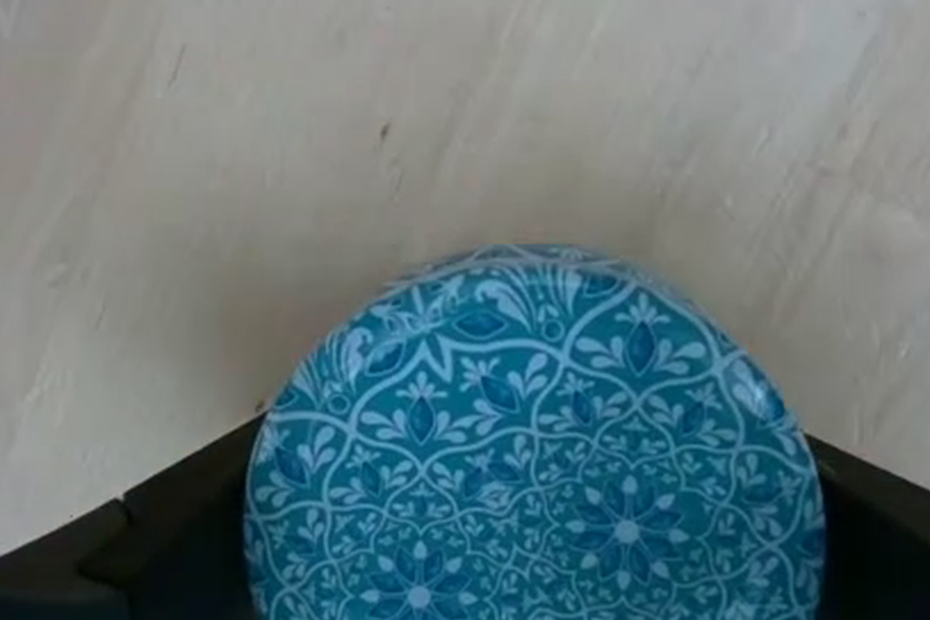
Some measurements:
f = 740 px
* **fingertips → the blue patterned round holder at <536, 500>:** 1.5 inches.
